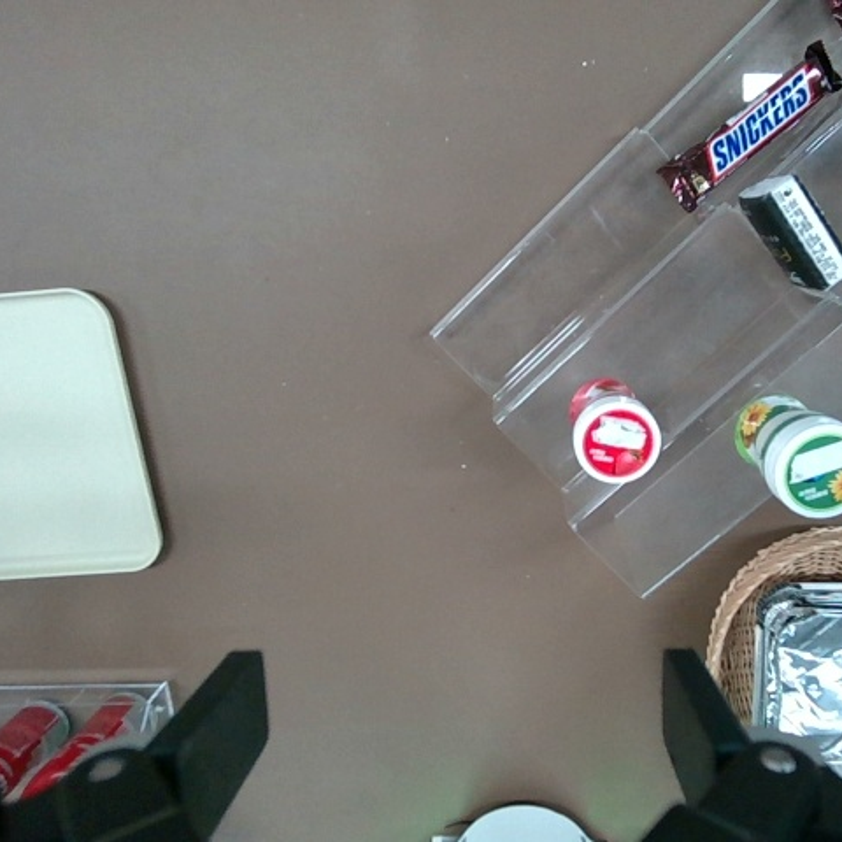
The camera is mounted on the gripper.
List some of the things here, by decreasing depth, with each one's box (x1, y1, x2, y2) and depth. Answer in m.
1. brown candy bar: [658, 42, 842, 210]; 0.472 m
2. white round object: [572, 395, 661, 484]; 0.385 m

